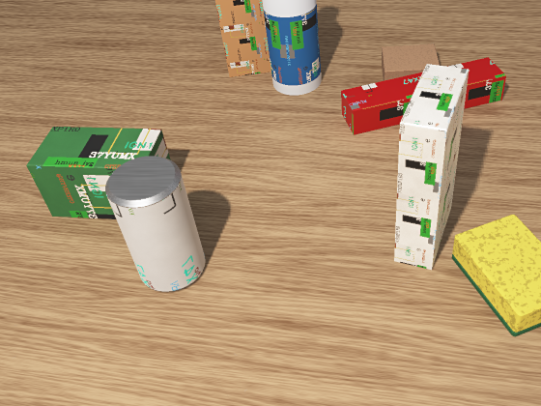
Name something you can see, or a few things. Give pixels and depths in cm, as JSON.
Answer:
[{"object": "can", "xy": [156, 222], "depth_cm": 53.6}, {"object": "box", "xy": [87, 165], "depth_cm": 63.8}]

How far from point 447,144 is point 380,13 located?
525mm

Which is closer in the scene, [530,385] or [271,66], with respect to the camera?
[530,385]

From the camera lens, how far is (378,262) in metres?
0.600

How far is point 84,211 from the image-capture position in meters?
0.686

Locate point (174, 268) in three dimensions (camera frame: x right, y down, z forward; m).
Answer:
(-0.089, 0.061, 0.578)

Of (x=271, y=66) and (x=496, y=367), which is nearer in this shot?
(x=496, y=367)

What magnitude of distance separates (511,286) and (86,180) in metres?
0.428

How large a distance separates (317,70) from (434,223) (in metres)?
0.343

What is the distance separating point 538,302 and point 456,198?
0.171 m

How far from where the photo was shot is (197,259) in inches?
23.50

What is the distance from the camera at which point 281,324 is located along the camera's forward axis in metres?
0.561

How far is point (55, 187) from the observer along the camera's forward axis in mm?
666

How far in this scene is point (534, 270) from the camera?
0.530m

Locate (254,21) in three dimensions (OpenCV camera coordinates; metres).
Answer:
(-0.020, -0.237, 0.816)

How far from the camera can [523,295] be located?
513 mm

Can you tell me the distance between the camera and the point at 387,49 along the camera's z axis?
2.701 ft
